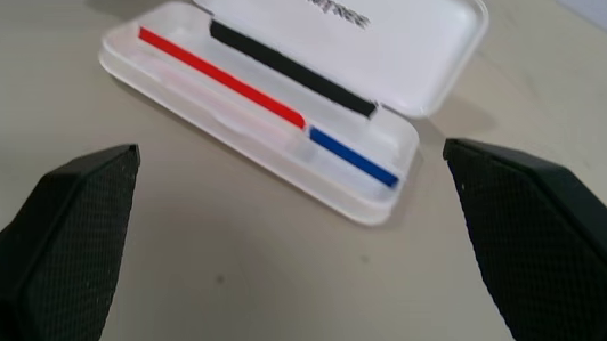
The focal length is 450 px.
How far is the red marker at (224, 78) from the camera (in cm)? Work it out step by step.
Real size ≈ 12.3 cm
Edges: (139, 31), (305, 123)
Size in pixels = √((305 − 139)² + (123 − 31)²) = 190 px
Distance = focal length × real size / size in pixels = 450 × 12.3 / 190 = 29.1 cm
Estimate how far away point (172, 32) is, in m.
0.316
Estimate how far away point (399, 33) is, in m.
0.255
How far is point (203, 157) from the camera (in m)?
0.234
